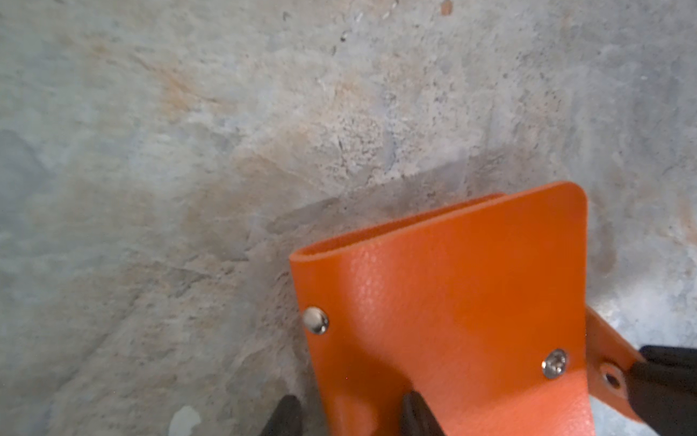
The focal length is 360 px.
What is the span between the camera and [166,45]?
2.95 inches

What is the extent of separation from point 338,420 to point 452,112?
3.10 inches

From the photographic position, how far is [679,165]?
0.423ft

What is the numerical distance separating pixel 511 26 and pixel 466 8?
0.01m

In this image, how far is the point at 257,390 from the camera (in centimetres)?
9.5

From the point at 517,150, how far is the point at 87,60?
0.358ft

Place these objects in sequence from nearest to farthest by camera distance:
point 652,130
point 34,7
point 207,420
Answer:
point 34,7
point 207,420
point 652,130

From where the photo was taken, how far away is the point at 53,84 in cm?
7.1

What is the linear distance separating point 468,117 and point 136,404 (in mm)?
108

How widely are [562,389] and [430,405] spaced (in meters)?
0.04

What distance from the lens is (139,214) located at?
0.08 meters

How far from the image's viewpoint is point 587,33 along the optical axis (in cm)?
10.7

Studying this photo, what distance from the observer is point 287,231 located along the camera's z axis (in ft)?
0.29

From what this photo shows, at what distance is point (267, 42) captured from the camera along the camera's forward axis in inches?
3.18

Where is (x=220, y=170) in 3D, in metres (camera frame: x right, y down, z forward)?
(-0.030, -0.010, 0.083)

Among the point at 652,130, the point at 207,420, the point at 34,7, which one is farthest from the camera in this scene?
the point at 652,130

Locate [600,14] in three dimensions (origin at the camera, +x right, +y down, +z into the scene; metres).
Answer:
(0.076, -0.057, 0.107)

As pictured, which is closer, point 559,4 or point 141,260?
point 141,260

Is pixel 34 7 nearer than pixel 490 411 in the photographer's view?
Yes

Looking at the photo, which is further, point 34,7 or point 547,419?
point 547,419

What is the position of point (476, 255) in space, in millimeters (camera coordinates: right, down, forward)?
(31, 9, 87)

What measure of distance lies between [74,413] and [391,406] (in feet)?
0.24

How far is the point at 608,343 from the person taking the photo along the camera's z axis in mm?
100
